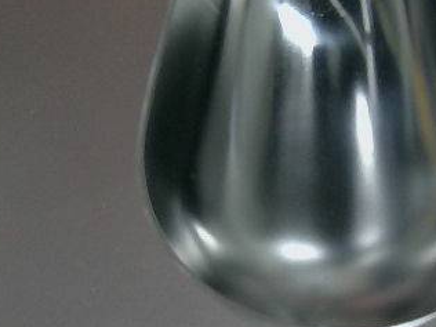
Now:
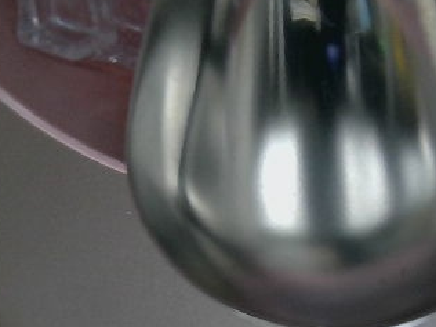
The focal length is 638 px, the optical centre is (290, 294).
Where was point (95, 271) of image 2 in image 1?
[13, 179]
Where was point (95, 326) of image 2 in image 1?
[24, 243]
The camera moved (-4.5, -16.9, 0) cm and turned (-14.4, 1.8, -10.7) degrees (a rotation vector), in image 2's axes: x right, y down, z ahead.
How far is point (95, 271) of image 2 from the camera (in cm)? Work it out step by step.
Match in image 1: (13, 179)
Lens distortion: small
With the camera's turn undone = (13, 179) rotated by (14.4, -1.8, 10.7) degrees = (6, -60)
Disparity in y = -60 - 271 = -331 px
Pixels from centre = -60 - 294 = -354 px
Depth = (focal length * move down - pixels from centre * move ahead) / disparity = (638 * (-16.9) - (-354) * 0) / (-331) = (-10782.2 - 0) / (-331) = -10782.2 / (-331) = 32.6 cm
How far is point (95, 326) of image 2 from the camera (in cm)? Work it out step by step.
Match in image 1: (24, 243)
Lens distortion: small
With the camera's turn undone = (24, 243) rotated by (14.4, -1.8, 10.7) degrees = (13, 18)
Disparity in y = 18 - 326 = -308 px
Pixels from centre = 18 - 294 = -276 px
Depth = (focal length * move down - pixels from centre * move ahead) / disparity = (638 * (-16.9) - (-276) * 0) / (-308) = (-10782.2 - 0) / (-308) = -10782.2 / (-308) = 35.0 cm
